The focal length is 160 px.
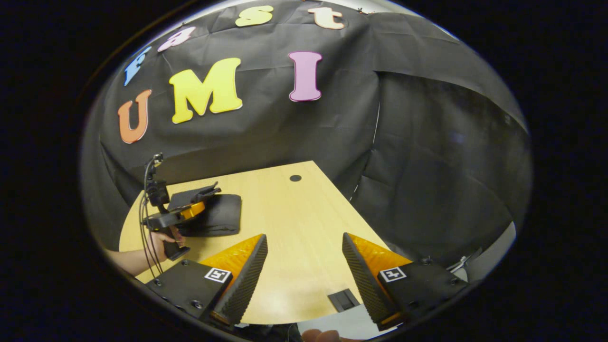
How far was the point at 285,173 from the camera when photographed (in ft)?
2.390

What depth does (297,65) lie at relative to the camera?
1.709ft

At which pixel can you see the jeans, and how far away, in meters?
(221,216), 0.437 meters

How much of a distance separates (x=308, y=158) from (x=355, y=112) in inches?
15.71

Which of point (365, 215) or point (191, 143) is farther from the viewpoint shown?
point (365, 215)

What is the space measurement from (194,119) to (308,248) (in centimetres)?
73.2

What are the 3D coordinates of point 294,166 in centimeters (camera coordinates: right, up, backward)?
(-5.6, 4.9, -78.4)

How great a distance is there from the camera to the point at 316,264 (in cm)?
31.5

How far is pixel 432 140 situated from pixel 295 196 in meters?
0.744

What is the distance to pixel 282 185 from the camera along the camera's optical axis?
25.23 inches

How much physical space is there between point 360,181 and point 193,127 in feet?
3.572

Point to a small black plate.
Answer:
(343, 300)

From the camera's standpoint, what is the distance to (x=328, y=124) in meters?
0.760

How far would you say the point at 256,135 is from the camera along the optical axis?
0.664 m

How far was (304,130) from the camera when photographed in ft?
2.428

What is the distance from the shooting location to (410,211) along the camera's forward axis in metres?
0.769

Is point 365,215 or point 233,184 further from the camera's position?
point 365,215

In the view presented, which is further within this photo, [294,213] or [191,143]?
[191,143]

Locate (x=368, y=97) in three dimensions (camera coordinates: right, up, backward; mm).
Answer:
(361, 505, -706)
